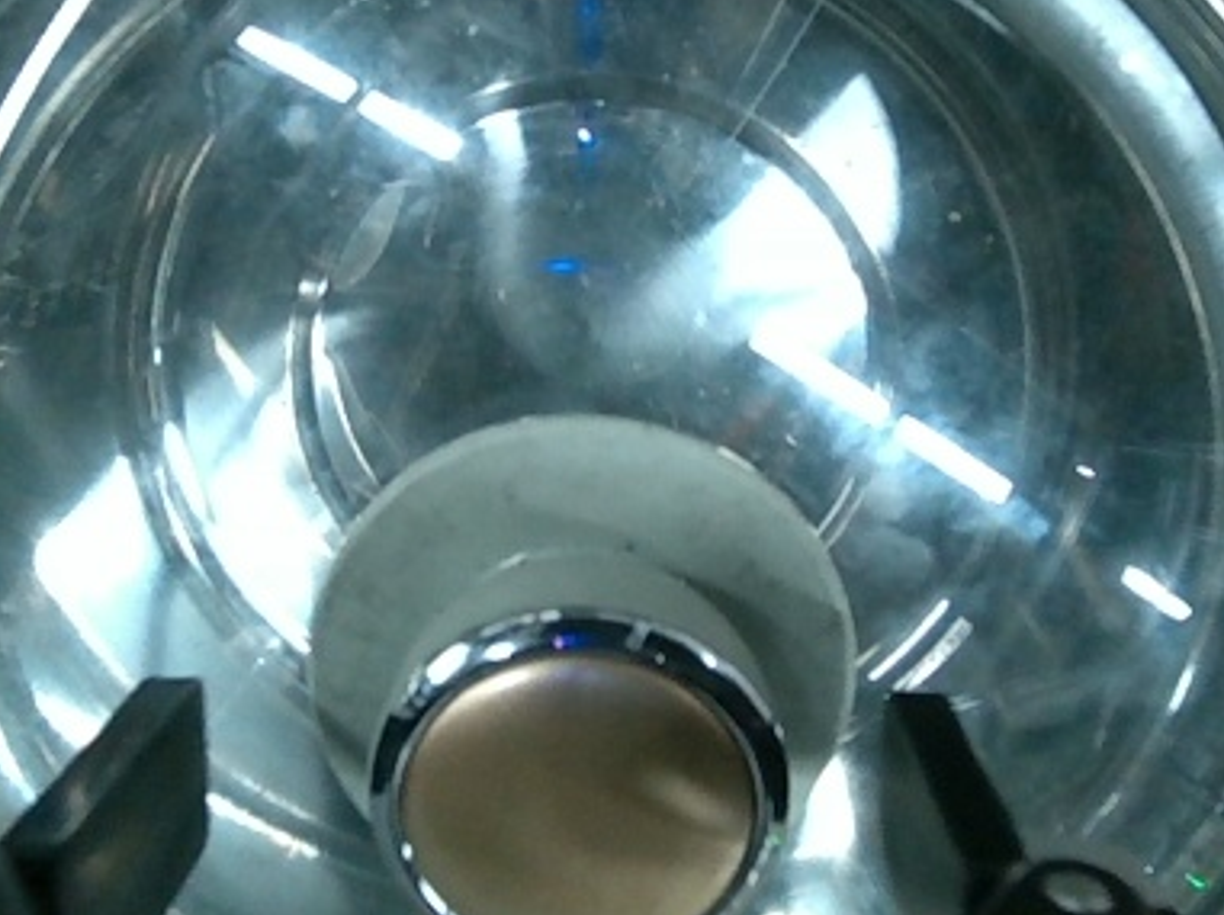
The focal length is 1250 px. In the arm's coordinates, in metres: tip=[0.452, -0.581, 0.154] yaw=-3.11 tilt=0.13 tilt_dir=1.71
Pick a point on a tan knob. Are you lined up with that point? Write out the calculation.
Tan knob: at (576, 791)
Spot straight below the gripper: (545, 763)
Error right in the picture ≈ 0.006 m
Error up in the picture ≈ 0.019 m, after correcting for the viewing angle (in raw pixels, the point is below the landing spot)
Picture right, in the arm's axes = (cos(yaw), sin(yaw)) = (cos(-3.11), sin(-3.11)) = (-1.000, -0.032)
Picture up, in the arm's axes = (-sin(yaw), cos(yaw)) = (0.032, -1.000)
Move = error right * picture right + error up * picture up = 0.006 * (-1.000, -0.032) + 0.019 * (0.032, -1.000) = (-0.005, -0.019) m
Goal = tip + move = (0.452, -0.581) + (-0.005, -0.019) = (0.447, -0.600) m
Length of the move = sqrt((-0.005)^2 + (-0.019)^2) = 0.01965 m
Lined up (within 0.02 m)? 0.01965 < 0.02, so yes
